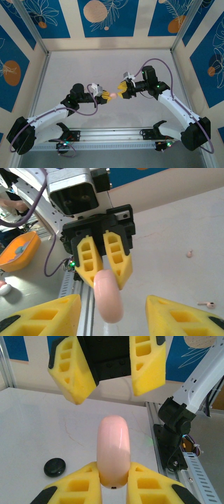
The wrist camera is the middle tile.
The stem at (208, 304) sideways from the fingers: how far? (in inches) right by 8.1
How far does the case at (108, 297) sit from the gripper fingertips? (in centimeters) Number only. 2.1
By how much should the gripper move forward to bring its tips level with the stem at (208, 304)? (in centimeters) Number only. 14.3
